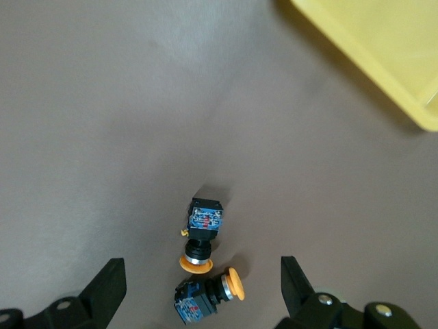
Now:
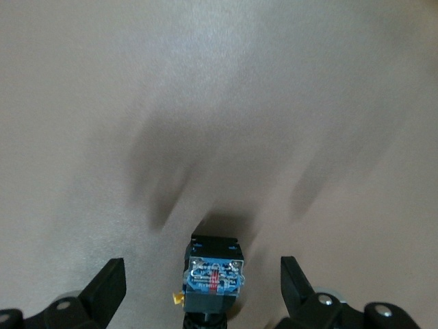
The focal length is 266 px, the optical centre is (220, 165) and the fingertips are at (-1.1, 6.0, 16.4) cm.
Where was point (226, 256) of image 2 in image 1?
[213, 208]
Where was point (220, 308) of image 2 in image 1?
[208, 237]
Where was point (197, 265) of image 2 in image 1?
[197, 212]
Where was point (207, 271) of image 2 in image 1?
[202, 216]
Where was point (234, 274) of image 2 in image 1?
[217, 218]
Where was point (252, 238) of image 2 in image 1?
[228, 201]
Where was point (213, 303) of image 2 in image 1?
[205, 235]
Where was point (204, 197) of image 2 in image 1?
[201, 175]
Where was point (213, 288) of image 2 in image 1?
[205, 225]
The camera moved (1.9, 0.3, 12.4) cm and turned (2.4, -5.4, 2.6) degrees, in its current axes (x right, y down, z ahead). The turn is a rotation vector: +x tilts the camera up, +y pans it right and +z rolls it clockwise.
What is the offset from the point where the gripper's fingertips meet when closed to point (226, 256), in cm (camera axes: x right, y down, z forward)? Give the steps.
Same point in image 1: (213, 208)
Lens distortion: small
With the camera's turn undone = (213, 208) rotated by (-2.4, 5.4, -2.6) degrees = (240, 219)
Disparity in y = 219 - 256 = -37 px
Pixels from centre = 219 - 165 = 54 px
Depth = (focal length × move down - pixels from centre × move ahead) / disparity = (266 × 0.3 - 54 × 12.4) / (-37) = (79.8 - 669.6) / (-37) = -589.8 / (-37) = 15.9 cm
Right of the camera = (x - centre x) × depth / focal length = (226 - 220) × 15.9 / 266 = 0.4 cm
Down from the camera = (y - centre y) × depth / focal length = (256 - 165) × 15.9 / 266 = 5.4 cm
From the fingertips = (right, down, depth) - fingertips = (0.4, 5.4, 15.9) - (-1.1, 6.0, 16.4) = (1.5, -0.6, -0.5) cm
Between the fingers? yes
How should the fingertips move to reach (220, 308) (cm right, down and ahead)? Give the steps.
Same point in image 1: (208, 237)
Lens distortion: small
With the camera's turn undone = (208, 237) rotated by (-2.4, 5.4, -2.6) degrees = (237, 249)
Disparity in y = 249 - 308 = -59 px
Pixels from centre = 249 - 165 = 84 px
Depth = (focal length × move down - pixels from centre × move ahead) / disparity = (266 × 0.3 - 84 × 12.4) / (-59) = (79.8 - 1041.6) / (-59) = -961.8 / (-59) = 16.3 cm
Right of the camera = (x - centre x) × depth / focal length = (220 - 220) × 16.3 / 266 = 0.0 cm
Down from the camera = (y - centre y) × depth / focal length = (308 - 165) × 16.3 / 266 = 8.8 cm
From the fingertips = (right, down, depth) - fingertips = (0.0, 8.8, 16.3) - (-1.1, 6.0, 16.4) = (1.1, 2.8, -0.1) cm
Between the fingers? no
